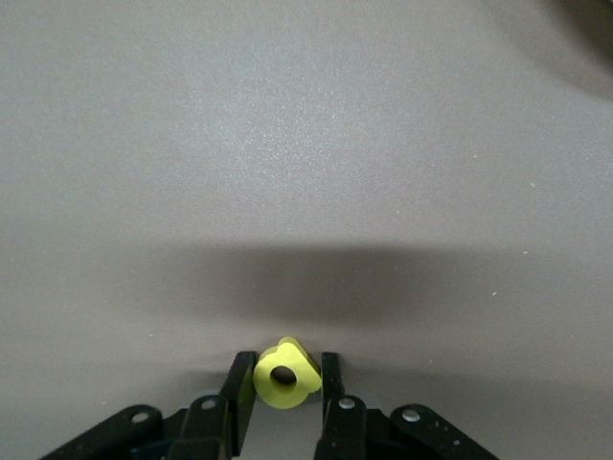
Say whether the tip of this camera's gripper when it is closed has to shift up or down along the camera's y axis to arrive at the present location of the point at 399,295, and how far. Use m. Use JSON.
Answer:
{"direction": "up", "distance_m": 0.037}

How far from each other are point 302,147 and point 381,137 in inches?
1.25

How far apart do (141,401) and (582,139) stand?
8.40 inches

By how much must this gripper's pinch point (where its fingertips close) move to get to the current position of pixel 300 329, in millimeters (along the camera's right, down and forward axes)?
(6, -22, -9)

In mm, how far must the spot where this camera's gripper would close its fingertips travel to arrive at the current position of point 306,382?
15

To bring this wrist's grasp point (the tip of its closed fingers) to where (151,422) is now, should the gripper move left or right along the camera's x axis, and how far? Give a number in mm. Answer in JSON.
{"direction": "left", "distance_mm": 36}

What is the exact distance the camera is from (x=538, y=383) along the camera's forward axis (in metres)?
0.157

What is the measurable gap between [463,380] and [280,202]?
10.8 centimetres

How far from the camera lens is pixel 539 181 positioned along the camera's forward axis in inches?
5.86

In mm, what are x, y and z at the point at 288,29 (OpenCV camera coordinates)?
(-8, -80, 144)

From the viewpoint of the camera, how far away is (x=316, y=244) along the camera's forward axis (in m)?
0.152

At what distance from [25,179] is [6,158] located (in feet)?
0.036

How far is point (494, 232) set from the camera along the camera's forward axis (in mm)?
151

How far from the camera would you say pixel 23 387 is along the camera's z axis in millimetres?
159

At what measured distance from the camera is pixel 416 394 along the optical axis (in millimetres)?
158

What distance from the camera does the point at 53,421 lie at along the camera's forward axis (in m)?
0.161

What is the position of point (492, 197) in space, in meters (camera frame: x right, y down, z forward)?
(0.074, -0.015, 0.150)

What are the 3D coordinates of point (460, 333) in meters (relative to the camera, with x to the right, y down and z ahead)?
(0.063, 0.042, 0.155)

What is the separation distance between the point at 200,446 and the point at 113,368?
8.9 centimetres

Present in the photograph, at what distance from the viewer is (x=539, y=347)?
0.156 metres

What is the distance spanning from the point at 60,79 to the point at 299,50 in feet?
0.313

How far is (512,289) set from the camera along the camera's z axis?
0.153 m
